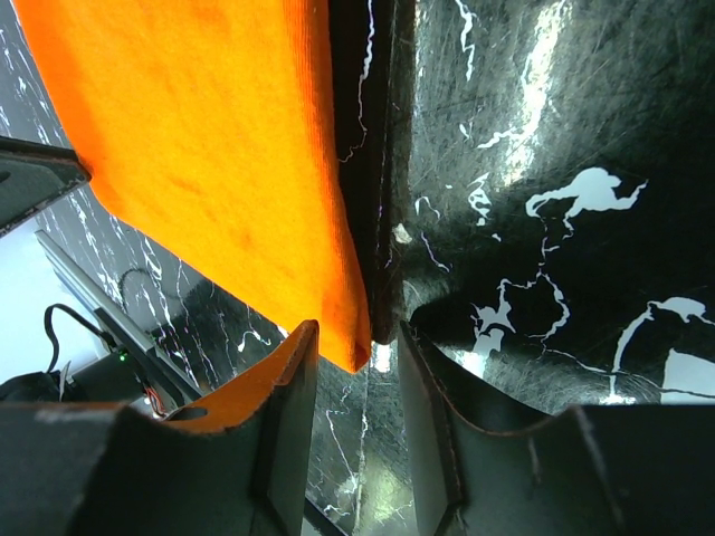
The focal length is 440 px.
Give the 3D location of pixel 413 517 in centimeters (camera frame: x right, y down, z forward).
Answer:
(2.6, 12.2, 21.6)

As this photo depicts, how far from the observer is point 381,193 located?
131mm

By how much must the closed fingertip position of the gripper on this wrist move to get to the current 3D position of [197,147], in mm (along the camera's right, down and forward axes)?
(-66, -71, 31)

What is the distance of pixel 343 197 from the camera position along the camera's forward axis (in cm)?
14.4

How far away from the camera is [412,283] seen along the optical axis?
0.140m

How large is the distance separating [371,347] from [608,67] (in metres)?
0.123

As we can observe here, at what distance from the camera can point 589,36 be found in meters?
0.078

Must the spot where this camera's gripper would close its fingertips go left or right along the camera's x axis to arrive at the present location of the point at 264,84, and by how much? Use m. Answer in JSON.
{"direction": "left", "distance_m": 0.027}

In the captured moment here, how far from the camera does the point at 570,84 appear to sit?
0.084m

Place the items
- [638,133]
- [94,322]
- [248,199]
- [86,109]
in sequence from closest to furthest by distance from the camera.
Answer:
[638,133] → [248,199] → [86,109] → [94,322]

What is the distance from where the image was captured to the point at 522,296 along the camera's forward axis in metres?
0.114

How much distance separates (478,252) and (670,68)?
0.057 metres

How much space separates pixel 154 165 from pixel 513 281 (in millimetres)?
186

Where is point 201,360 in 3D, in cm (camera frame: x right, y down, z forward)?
(-12.8, 7.0, 34.8)

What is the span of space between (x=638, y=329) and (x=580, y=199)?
3.2 centimetres

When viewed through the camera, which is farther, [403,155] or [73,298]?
[73,298]

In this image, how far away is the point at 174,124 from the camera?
0.185 meters

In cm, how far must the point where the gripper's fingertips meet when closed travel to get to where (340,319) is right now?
0.9

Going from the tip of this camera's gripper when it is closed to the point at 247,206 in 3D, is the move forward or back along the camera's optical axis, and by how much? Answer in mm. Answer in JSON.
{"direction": "forward", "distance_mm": 24}

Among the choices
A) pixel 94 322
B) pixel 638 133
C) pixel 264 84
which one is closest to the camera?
pixel 638 133

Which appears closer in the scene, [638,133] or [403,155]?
[638,133]

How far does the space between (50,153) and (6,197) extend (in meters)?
0.033

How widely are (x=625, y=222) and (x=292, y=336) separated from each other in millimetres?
89

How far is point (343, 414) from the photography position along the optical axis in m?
0.218

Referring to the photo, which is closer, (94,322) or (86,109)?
(86,109)

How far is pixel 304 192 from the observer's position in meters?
0.140

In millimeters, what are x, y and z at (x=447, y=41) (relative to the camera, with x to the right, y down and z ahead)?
(19, -51, 96)
